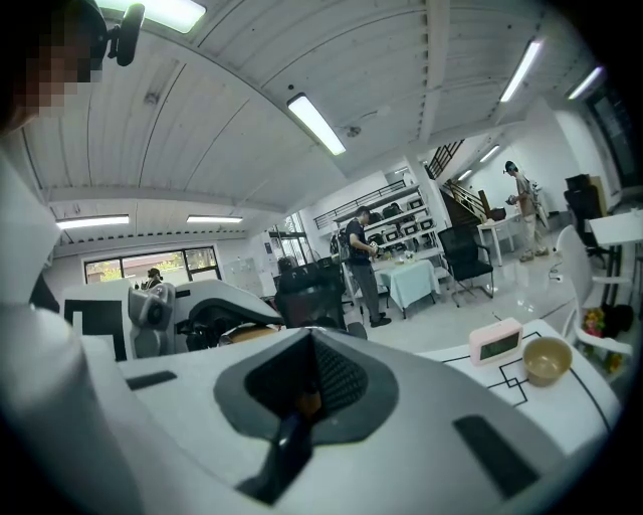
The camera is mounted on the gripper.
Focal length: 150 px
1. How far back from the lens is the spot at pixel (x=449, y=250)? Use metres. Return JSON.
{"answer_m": 1.61}
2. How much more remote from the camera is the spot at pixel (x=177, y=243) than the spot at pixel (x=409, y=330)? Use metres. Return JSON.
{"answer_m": 1.70}
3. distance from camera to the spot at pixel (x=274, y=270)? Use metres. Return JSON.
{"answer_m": 5.05}
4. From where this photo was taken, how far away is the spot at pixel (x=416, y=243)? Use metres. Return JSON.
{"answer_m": 5.96}
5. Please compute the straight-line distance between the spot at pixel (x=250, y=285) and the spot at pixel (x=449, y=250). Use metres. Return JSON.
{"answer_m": 4.69}
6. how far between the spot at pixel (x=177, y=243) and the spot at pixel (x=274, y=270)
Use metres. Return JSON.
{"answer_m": 3.04}
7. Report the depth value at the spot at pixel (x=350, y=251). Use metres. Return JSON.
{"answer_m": 1.92}
